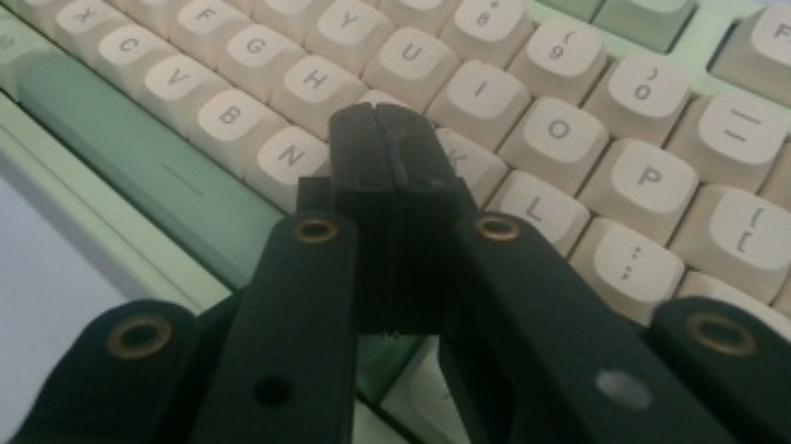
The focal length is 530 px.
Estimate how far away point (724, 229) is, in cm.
9.7
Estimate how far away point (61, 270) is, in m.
0.134
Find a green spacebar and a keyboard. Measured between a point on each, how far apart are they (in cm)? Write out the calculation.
Green spacebar: pixel (200, 205), depth ≈ 11.0 cm
Keyboard: pixel (178, 3), depth ≈ 14.3 cm
Offset across the image ≈ 5.3 cm
Depth offset = 14.3 − 11.0 = 3.3 cm
Distance = √(offset across the image² + depth offset²) = √(5.3² + 3.3²) = 6.2 cm
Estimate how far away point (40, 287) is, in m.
0.132
